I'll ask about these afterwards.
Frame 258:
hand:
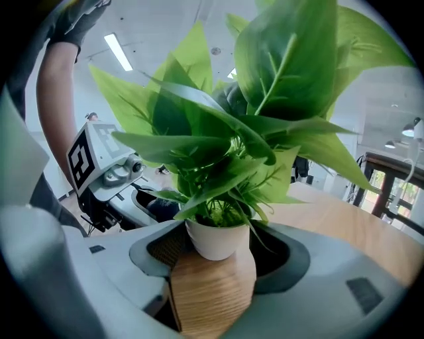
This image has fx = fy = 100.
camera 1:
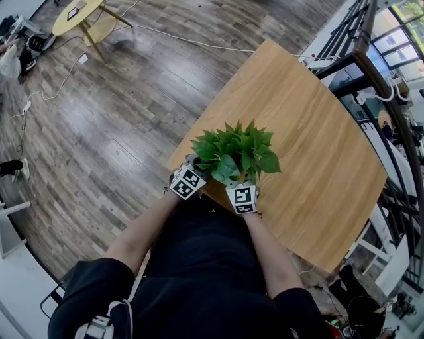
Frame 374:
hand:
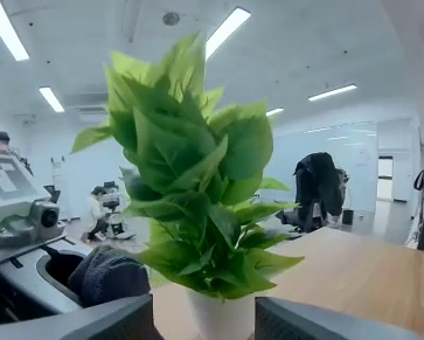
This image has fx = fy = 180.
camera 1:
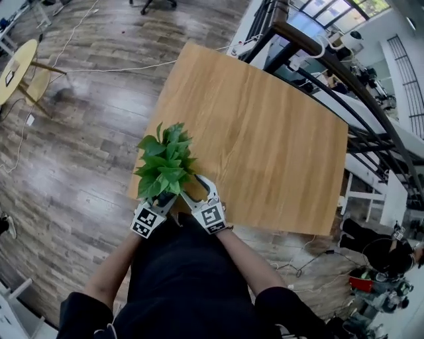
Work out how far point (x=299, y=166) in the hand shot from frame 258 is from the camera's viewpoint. The camera sees point (x=299, y=166) in the hand shot from frame 258 at a depth of 1.40 m.
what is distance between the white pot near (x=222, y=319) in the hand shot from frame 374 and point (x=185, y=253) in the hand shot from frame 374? Straight-line distance, the white pot near (x=222, y=319) in the hand shot from frame 374 to point (x=185, y=253) in the hand shot from frame 374: 0.10 m.
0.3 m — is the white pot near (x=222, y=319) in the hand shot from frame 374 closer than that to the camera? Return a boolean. True
